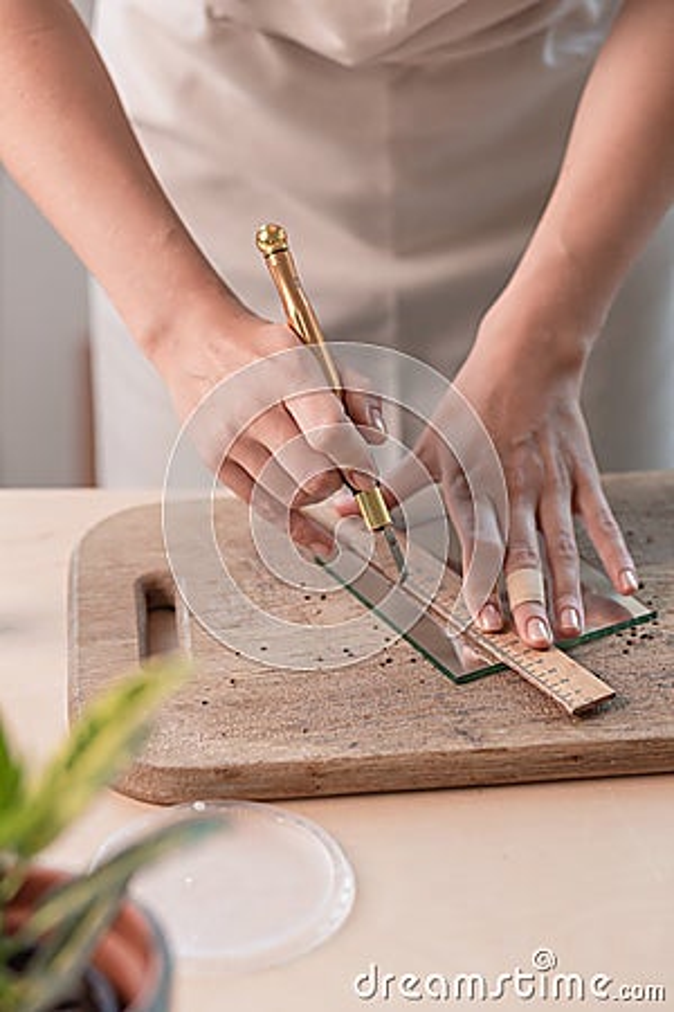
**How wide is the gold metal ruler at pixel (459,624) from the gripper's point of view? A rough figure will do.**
3 centimetres

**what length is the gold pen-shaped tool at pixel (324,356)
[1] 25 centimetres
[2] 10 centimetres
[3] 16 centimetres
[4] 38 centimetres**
3

